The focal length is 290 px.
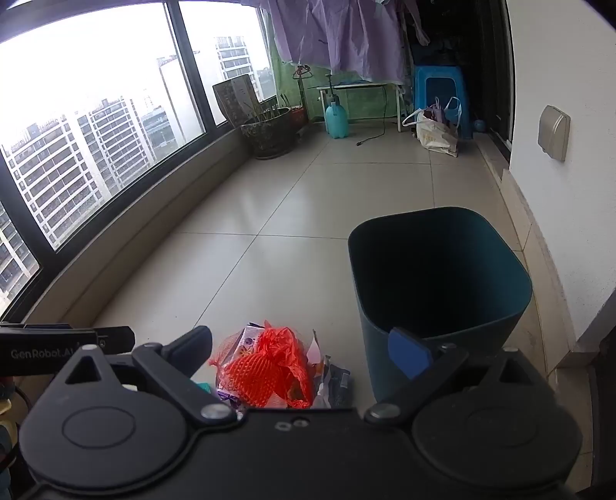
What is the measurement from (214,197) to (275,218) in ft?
1.517

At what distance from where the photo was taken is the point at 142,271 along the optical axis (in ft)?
3.327

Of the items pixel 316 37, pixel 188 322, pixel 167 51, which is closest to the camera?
pixel 188 322

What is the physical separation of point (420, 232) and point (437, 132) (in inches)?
43.22

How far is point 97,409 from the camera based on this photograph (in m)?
0.049

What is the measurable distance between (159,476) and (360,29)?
5.617ft

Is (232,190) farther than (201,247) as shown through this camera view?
Yes

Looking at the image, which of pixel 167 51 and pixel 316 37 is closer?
pixel 167 51

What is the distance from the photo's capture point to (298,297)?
76.1 cm

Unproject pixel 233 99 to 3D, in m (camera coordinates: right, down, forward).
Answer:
(-0.470, -1.082, 1.538)

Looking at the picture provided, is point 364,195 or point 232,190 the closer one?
point 364,195

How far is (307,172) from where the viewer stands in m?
1.341

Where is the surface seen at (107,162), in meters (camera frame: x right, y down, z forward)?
(-0.821, -0.446, 0.913)

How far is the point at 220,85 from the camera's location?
141.9 cm

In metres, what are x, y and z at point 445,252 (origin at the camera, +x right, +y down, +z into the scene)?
(0.228, -0.031, 0.438)

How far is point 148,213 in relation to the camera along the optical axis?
1.060m

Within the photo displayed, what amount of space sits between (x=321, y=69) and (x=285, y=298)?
1556mm

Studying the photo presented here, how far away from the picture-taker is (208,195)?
4.532 feet

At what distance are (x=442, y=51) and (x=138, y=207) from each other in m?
1.838

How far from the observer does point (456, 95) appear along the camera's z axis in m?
1.221

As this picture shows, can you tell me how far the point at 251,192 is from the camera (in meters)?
1.295

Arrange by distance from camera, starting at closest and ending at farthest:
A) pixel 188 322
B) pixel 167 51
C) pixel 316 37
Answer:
1. pixel 188 322
2. pixel 167 51
3. pixel 316 37

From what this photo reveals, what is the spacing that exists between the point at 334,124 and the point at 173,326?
143.9cm
